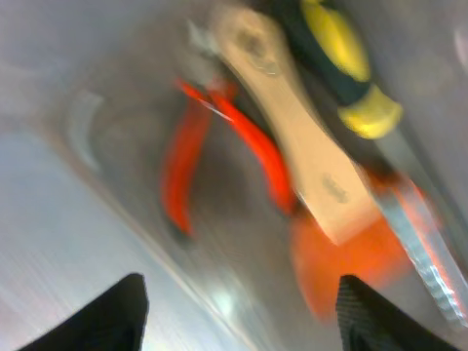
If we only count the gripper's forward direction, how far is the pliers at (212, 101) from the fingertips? Approximately 101 mm.
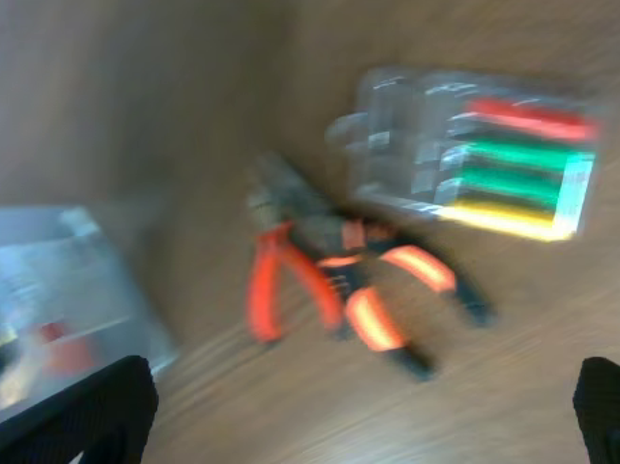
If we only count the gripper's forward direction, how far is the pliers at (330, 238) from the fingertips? Approximately 158 mm.
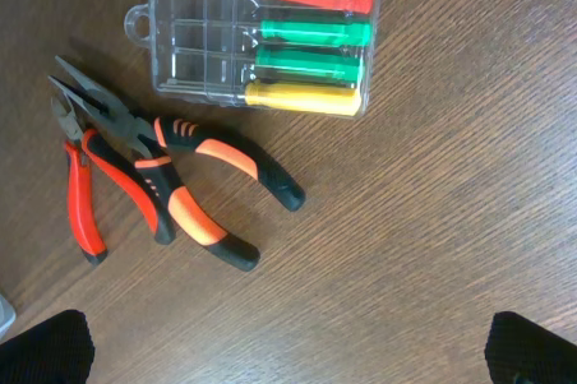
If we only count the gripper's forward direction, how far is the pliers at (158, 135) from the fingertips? Approximately 145 mm.
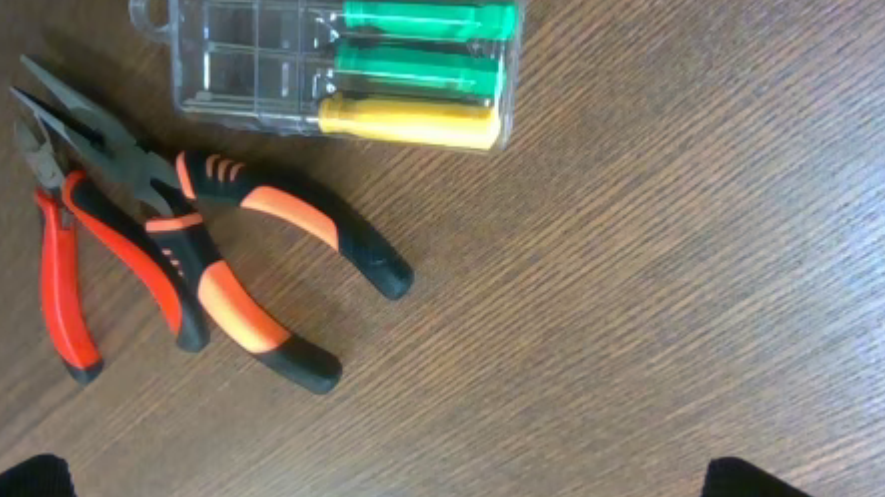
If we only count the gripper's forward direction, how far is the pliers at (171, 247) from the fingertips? Approximately 143 mm.
